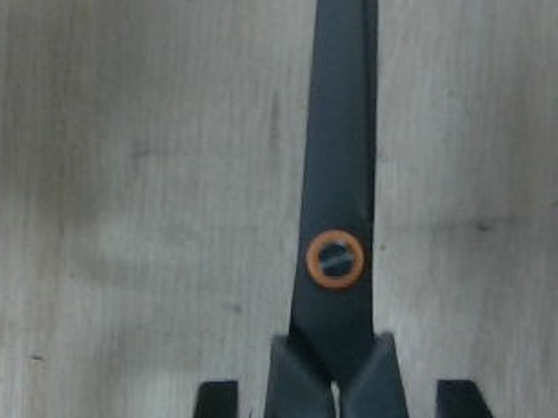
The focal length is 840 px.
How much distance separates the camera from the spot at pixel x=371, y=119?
6.1 inches

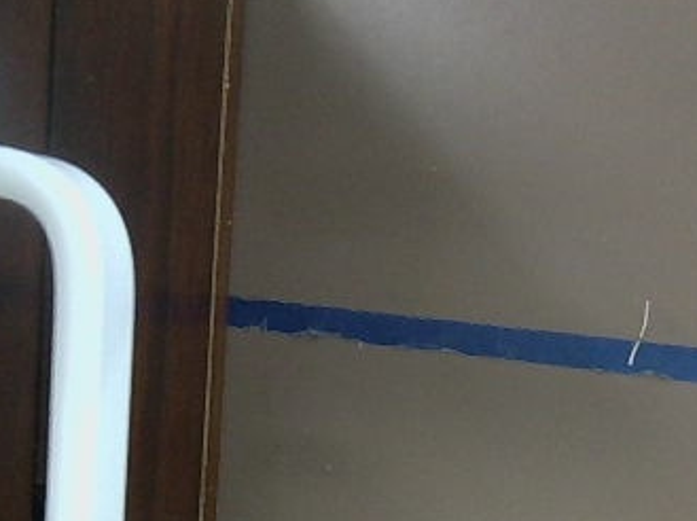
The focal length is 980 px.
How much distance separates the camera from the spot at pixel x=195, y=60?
10.7 inches

